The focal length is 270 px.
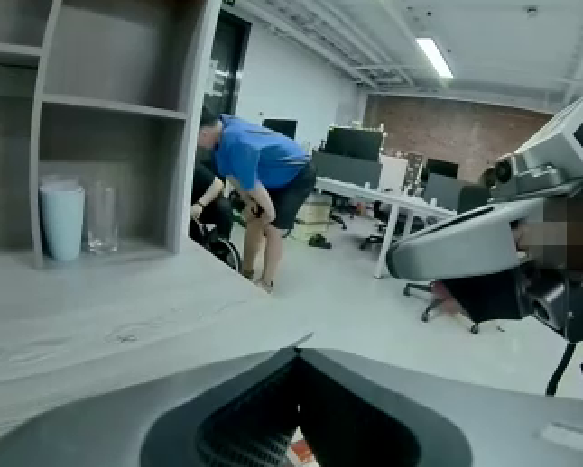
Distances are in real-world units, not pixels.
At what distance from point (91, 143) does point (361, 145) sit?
240.0 cm

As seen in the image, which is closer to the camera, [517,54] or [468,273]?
[468,273]

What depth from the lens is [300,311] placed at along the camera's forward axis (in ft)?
5.692

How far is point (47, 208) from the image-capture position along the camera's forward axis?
0.370 m

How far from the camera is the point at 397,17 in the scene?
8.014ft

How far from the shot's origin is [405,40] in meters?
3.202

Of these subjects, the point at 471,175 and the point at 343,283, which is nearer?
the point at 343,283

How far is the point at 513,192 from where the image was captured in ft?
0.553

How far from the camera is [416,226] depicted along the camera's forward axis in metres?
2.906

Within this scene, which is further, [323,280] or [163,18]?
[323,280]

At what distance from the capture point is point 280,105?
13.247 ft

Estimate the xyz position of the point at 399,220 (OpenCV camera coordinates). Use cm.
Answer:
(123.2, -13.8, 296.0)

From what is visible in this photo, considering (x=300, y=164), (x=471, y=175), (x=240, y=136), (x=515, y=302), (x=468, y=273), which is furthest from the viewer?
(x=471, y=175)

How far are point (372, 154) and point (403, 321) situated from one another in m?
1.514

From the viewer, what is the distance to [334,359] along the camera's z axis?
9.7cm

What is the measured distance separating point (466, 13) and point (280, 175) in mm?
3001

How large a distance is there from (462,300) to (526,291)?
0.159 feet

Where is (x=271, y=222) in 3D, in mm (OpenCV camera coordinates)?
(-123, -67, 1666)

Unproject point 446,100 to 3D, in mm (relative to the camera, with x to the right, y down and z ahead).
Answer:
(2917, -2491, 4339)

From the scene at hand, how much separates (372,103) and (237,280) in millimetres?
5762

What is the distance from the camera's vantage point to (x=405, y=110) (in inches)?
192.18

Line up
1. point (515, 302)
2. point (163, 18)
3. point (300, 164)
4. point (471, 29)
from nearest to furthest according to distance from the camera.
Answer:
point (515, 302) < point (163, 18) < point (300, 164) < point (471, 29)

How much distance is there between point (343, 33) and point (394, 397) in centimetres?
432.1
